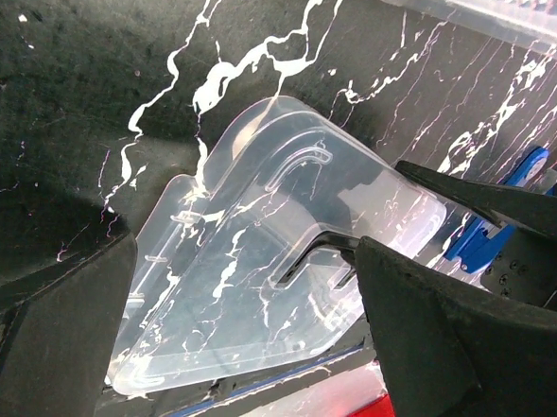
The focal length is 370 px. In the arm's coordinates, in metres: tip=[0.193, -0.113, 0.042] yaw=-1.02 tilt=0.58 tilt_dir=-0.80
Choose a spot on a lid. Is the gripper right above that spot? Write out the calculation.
Lid: pixel (211, 313)
Where the gripper would land: (210, 199)
Offset right in the picture ≈ -0.009 m
Offset up in the picture ≈ -0.092 m
Picture right, in the arm's axes = (cos(yaw), sin(yaw)) = (cos(-1.02), sin(-1.02)) = (0.523, -0.852)
Picture up, in the arm's axes = (-sin(yaw), cos(yaw)) = (0.852, 0.523)
Move = offset right × picture right + offset up × picture up = -0.009 × (0.523, -0.852) + (-0.092) × (0.852, 0.523) = (-0.083, -0.040) m
New position = tip + move = (0.193, -0.113) + (-0.083, -0.040) = (0.110, -0.153) m
Distance to move = √((-0.083)² + (-0.040)²) = 0.092 m
Lined up (within 0.02 m)? 0.092 ≥ 0.02, so no
